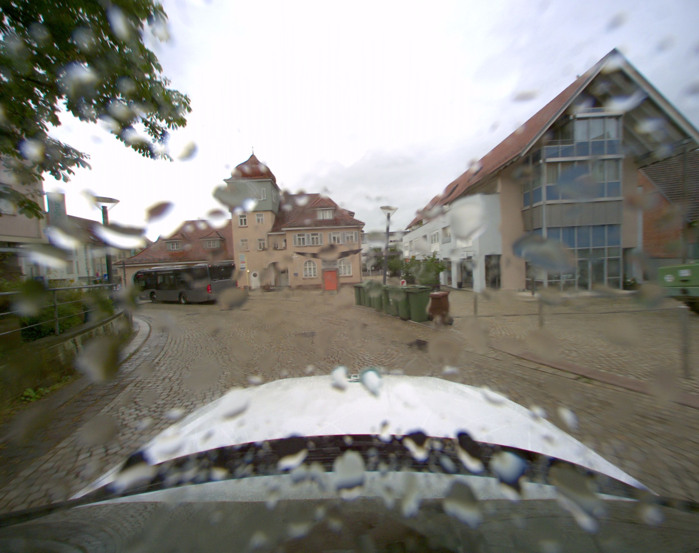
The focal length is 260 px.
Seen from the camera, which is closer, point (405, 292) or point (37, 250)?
point (405, 292)

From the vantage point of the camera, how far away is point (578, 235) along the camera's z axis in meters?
17.5

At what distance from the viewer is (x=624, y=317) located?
7.52 metres

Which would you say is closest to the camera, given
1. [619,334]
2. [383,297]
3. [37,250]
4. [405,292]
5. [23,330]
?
[23,330]

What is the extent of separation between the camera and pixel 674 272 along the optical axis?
704cm

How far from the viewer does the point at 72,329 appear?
16.8 feet

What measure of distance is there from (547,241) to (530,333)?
591 inches

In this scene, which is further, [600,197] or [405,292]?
[600,197]

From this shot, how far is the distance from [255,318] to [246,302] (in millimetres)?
8462

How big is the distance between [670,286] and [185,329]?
48.4 ft

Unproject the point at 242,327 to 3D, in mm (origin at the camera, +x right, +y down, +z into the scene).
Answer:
(-3959, 1842, 9275)

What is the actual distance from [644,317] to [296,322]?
10.9 meters

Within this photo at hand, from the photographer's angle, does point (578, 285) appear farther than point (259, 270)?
No

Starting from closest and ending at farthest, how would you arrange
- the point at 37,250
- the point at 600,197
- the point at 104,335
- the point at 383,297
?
the point at 104,335
the point at 383,297
the point at 37,250
the point at 600,197

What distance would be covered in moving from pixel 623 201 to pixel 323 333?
25.0 meters

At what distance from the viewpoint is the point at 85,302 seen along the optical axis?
235 inches

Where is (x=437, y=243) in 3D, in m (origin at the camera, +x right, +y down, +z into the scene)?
(9.56, -3.50, 30.07)

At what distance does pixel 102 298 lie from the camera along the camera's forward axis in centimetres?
676

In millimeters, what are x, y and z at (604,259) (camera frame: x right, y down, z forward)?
(16845, -1030, 17603)

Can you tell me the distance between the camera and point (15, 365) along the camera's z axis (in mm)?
3434

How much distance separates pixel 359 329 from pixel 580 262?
74.9 ft

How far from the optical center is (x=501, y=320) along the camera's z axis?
25.9 feet

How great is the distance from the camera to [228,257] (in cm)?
3340
